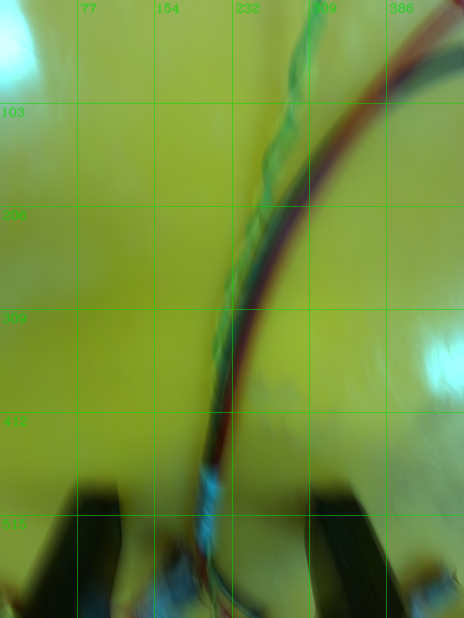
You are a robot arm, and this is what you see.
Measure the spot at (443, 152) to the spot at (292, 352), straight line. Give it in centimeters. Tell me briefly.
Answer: approx 4.3 centimetres
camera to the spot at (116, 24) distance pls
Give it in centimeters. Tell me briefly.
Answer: About 5.8 centimetres.
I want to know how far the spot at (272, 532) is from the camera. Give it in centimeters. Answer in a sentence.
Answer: The depth is 10.4 centimetres.
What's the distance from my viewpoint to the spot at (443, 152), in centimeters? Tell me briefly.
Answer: 6.7 centimetres.
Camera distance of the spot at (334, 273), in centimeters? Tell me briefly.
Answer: Depth: 7.5 centimetres.
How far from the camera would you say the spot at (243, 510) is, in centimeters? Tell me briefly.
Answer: Around 10.0 centimetres.
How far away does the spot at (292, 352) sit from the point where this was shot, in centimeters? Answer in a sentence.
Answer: It's about 8.2 centimetres away.
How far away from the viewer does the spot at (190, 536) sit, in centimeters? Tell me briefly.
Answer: Roughly 10.4 centimetres from the viewpoint.
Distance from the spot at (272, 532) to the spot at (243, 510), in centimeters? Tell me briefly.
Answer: Somewhere around 1.1 centimetres.
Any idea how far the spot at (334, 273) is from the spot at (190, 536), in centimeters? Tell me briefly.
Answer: Best guess: 7.4 centimetres.
